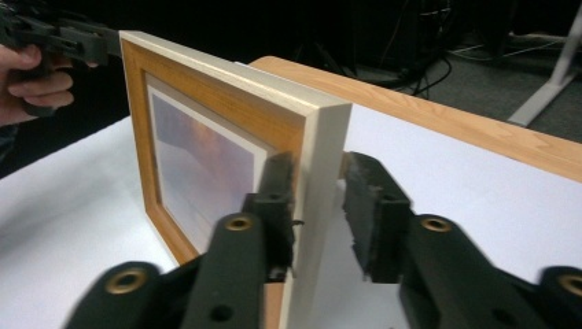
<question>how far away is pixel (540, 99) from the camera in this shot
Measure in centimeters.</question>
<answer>The camera is 127.6 cm from pixel (540, 99).</answer>
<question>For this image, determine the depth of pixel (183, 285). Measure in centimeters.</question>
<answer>6.6 cm, roughly.</answer>
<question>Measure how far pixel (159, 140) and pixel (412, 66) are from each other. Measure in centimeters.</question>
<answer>Straight line: 154.7 cm.</answer>
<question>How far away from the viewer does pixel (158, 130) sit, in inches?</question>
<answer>The depth is 9.9 in.</answer>
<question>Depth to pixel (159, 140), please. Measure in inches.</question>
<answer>That's 10.1 in.</answer>
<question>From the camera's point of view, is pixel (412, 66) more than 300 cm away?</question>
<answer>No</answer>
